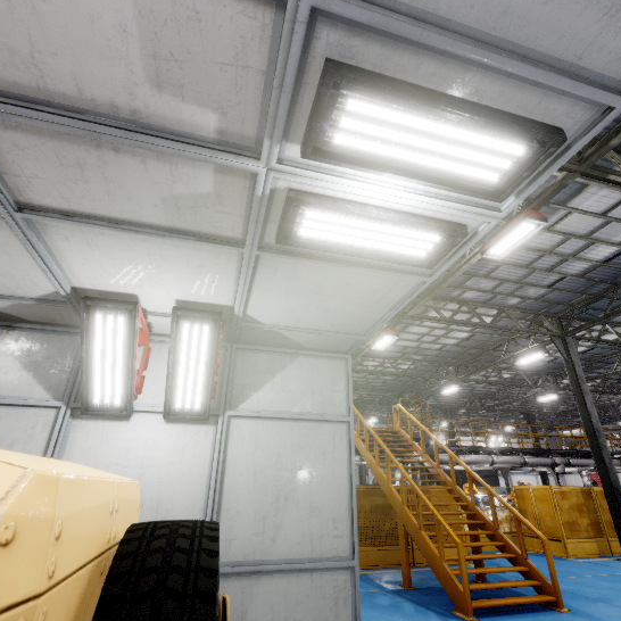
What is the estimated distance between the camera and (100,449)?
4.81m

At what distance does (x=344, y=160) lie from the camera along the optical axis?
96.3 inches

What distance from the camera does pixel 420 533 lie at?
8.58m

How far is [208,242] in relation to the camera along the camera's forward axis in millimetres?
3399

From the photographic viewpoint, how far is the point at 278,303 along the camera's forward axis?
182 inches

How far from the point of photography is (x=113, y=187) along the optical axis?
2847 millimetres

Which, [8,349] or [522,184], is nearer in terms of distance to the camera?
[522,184]

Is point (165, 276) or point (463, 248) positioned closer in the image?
point (463, 248)

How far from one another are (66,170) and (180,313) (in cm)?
214

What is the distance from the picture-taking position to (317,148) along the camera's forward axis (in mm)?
2433

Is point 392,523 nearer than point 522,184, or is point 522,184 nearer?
point 522,184

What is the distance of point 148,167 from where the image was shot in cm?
266

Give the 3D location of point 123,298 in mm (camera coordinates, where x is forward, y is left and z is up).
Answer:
(4560, 2313, 153)

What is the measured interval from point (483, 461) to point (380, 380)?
9.16 meters

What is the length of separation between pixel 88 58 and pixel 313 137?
1.29m

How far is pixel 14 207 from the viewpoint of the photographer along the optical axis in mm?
3032

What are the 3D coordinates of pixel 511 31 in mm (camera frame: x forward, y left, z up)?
(1803, -1023, 1423)

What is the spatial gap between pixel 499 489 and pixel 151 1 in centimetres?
3433

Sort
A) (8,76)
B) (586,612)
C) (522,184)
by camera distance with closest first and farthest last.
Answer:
(8,76) → (522,184) → (586,612)

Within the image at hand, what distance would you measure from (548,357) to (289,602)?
73.5ft

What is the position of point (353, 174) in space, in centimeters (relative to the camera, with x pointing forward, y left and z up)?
(268, -32, 101)

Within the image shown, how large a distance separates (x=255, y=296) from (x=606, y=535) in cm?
1700

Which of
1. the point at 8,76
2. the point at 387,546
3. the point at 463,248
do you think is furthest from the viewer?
the point at 387,546
